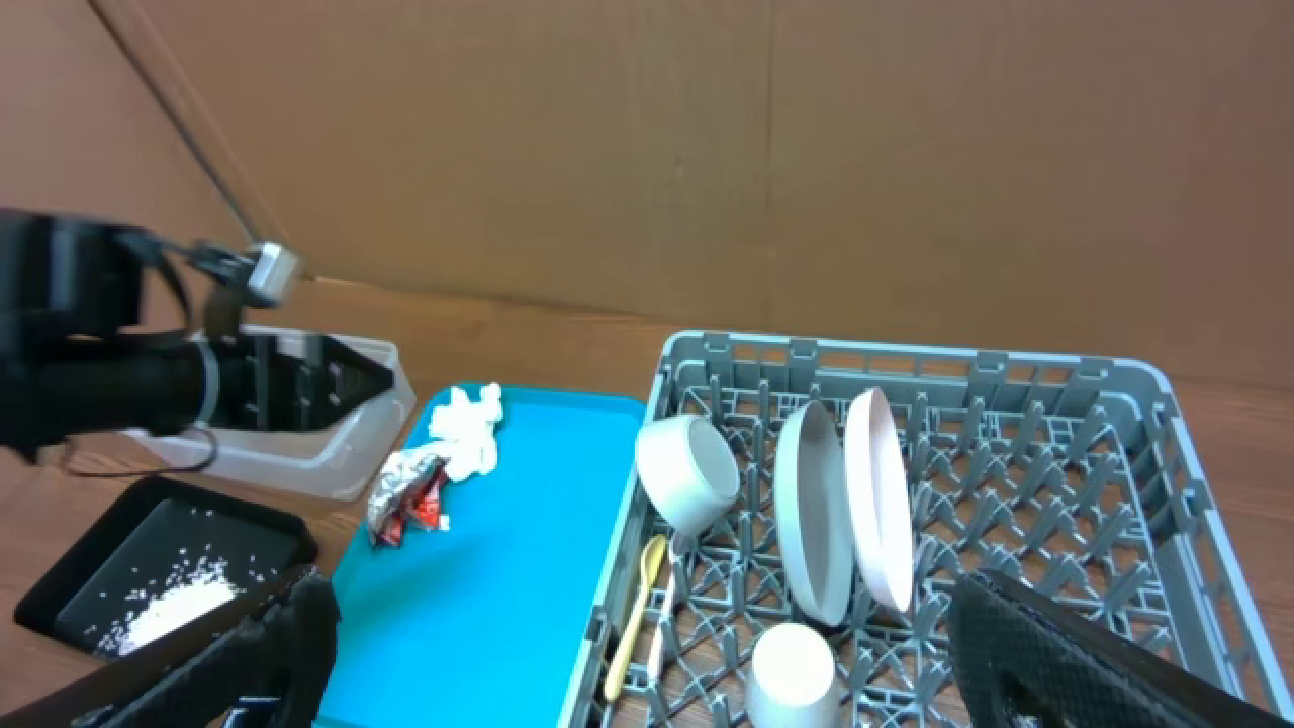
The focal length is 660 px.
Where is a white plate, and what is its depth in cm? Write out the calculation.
Location: (801, 476)
Edge pixels: (802, 408), (821, 621)
Apparent size = sqrt((821 - 802)^2 + (621 - 408)^2) = 214 px
Real size ≈ 16.6 cm
Depth = focal length * real size / apparent size = 660 * 16.6 / 214 = 51.2 cm
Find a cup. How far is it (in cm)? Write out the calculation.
Location: (684, 462)
Edge pixels: (660, 421), (714, 518)
Apparent size = sqrt((714 - 660)^2 + (518 - 421)^2) = 111 px
Real size ≈ 10.2 cm
Depth = focal length * real size / apparent size = 660 * 10.2 / 111 = 60.6 cm
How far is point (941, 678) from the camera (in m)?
0.54
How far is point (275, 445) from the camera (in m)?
0.85
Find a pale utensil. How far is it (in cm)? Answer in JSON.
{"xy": [654, 553], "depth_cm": 63.2}
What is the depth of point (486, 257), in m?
0.94
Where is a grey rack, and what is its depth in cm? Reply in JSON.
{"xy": [1062, 498], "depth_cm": 63.4}
